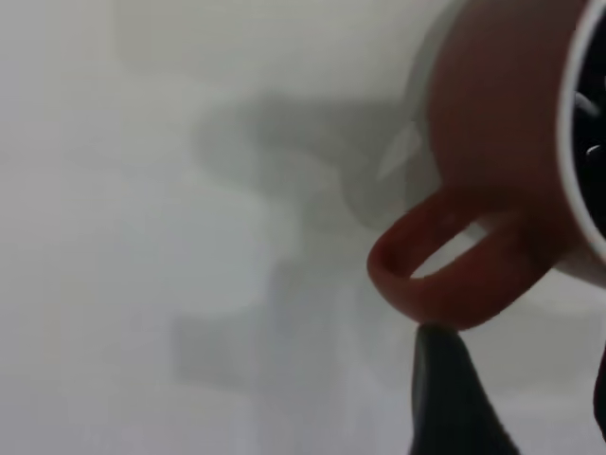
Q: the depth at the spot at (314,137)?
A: ~20 centimeters
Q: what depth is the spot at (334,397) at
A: ~23 centimeters
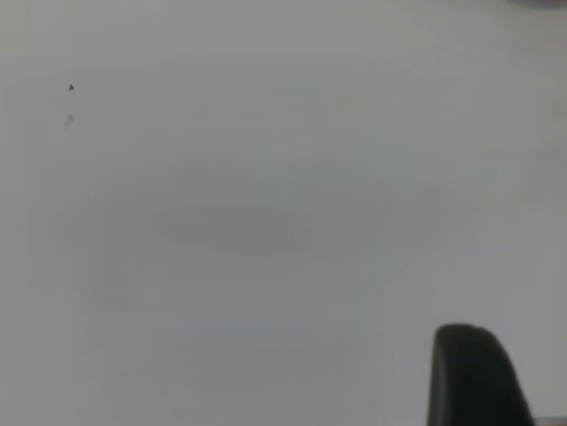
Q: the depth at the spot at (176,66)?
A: ~55 centimeters
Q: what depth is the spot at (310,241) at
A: ~50 centimeters
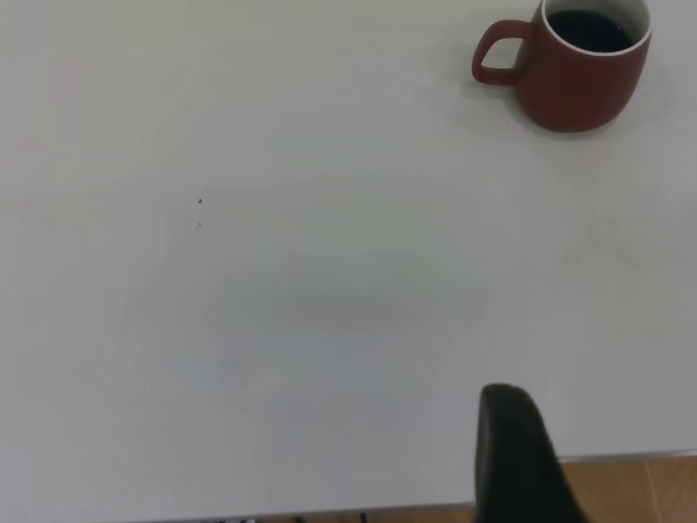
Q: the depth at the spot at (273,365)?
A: ~49 centimeters
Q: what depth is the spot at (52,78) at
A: ~61 centimeters
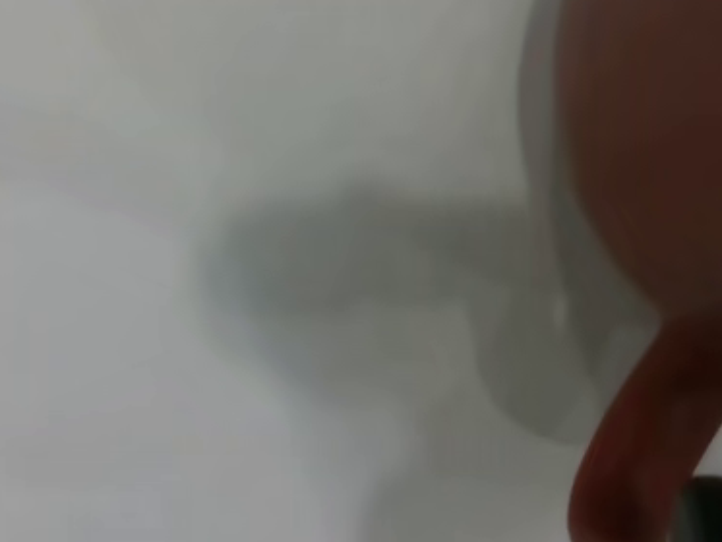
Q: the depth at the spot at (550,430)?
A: ~20 centimeters
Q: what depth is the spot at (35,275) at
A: ~20 centimeters
